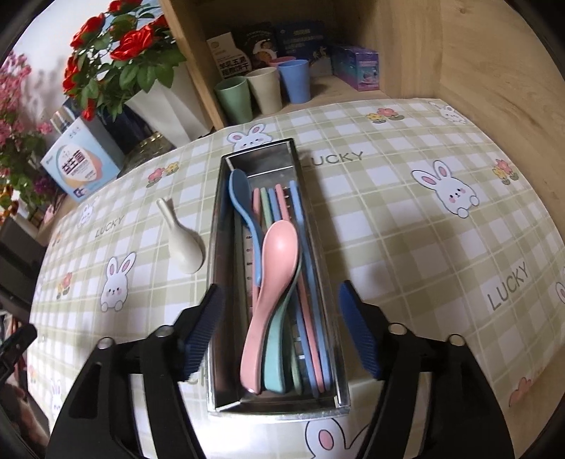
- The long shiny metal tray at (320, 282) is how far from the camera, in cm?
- 15.1 cm
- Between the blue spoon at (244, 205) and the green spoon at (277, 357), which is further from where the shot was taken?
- the blue spoon
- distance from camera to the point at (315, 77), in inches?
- 21.8 in
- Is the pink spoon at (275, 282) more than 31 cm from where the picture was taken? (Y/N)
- N
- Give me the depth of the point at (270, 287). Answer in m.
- 0.176 m
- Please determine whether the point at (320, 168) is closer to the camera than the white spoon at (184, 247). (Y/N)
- N
